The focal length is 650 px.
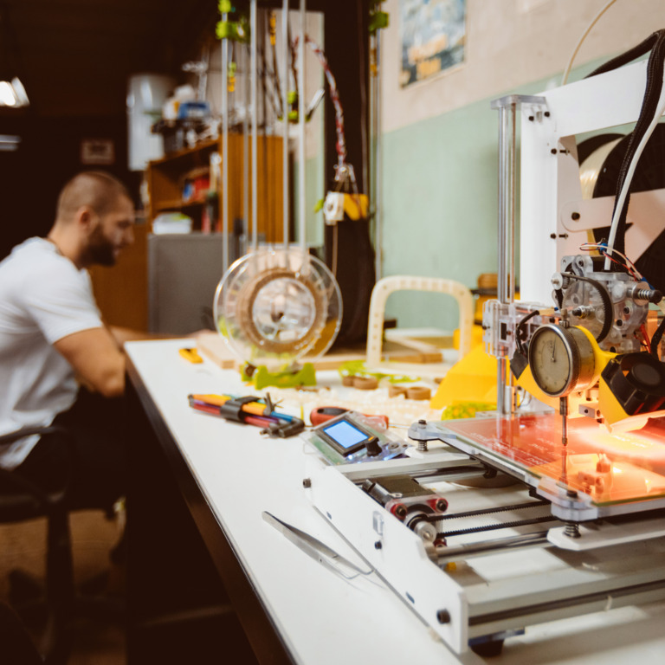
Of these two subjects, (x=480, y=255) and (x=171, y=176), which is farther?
(x=171, y=176)

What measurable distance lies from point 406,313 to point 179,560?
123 cm

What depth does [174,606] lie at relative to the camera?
1775 mm

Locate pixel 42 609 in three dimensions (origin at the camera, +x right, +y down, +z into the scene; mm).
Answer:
(-845, 807, 1905)

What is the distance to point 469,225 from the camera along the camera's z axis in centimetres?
202

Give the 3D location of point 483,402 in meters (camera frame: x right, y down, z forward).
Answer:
(0.23, 0.10, 0.98)

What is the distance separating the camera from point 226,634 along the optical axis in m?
1.77

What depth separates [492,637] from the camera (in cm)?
43

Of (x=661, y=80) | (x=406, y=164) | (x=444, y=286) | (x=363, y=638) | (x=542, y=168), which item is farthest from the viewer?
(x=406, y=164)

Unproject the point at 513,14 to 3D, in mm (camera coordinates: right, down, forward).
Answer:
(483, -848, 1740)

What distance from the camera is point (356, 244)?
1739mm

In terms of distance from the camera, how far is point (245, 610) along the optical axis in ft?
1.81

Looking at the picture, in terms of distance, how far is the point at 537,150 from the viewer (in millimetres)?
853

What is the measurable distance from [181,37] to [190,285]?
3298 mm

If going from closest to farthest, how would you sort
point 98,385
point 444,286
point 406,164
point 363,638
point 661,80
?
point 363,638
point 661,80
point 444,286
point 98,385
point 406,164

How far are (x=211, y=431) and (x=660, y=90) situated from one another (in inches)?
28.8

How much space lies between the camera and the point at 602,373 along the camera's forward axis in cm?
54

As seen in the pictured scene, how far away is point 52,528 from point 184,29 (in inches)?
190

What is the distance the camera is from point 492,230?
74.0 inches

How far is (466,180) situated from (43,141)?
7607mm

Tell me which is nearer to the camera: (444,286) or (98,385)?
(444,286)

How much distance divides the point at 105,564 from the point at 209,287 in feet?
4.76
